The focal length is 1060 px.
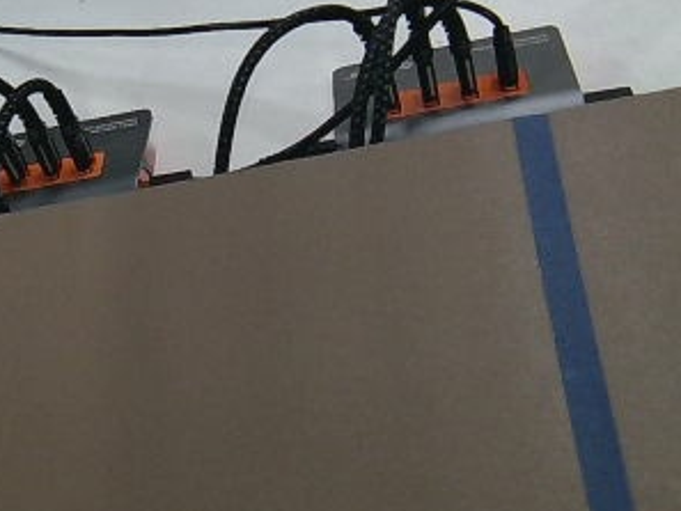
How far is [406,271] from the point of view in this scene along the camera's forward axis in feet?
0.99

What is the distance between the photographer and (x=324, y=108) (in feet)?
1.55

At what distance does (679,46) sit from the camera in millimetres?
455

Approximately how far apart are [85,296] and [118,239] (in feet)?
0.07

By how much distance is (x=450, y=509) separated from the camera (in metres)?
0.26

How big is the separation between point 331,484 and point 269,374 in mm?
37

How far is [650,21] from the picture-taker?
465 mm

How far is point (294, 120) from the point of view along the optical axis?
47.2 cm

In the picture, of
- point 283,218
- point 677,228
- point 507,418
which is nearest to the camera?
point 507,418

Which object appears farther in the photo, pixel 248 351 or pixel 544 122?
pixel 544 122

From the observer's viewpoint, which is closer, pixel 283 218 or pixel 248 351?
pixel 248 351

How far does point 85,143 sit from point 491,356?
0.22 metres

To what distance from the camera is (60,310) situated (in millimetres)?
314

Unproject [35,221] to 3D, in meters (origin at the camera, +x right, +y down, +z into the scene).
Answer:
(-0.098, -0.011, 0.334)

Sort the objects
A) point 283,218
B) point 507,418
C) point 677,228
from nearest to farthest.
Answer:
point 507,418 → point 677,228 → point 283,218

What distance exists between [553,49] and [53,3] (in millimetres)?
259

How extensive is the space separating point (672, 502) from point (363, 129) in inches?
6.89

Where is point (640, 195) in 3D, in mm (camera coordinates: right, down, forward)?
(80, -16, 301)

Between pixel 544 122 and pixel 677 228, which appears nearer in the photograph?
pixel 677 228

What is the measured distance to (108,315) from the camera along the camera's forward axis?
31.0cm

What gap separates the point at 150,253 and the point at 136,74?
0.21 m

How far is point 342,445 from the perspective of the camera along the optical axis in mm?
277

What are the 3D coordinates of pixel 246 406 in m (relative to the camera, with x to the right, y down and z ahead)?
(-0.026, 0.041, 0.287)
